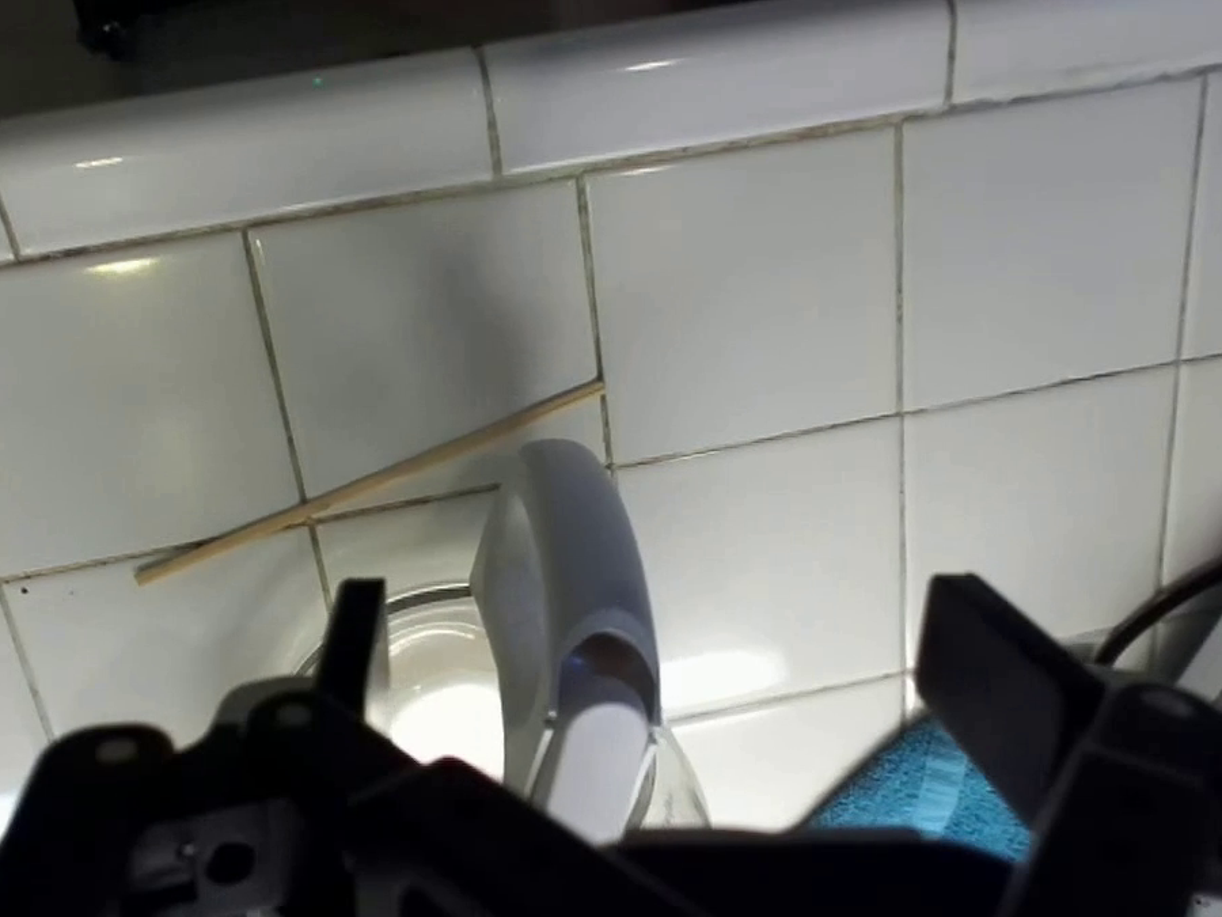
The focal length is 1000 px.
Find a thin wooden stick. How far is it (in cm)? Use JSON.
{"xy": [460, 446], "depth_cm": 35.6}
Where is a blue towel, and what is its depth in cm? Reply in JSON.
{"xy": [919, 789], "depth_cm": 41.7}
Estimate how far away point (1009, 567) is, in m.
0.400
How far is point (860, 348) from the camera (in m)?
0.362
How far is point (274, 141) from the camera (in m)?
0.316
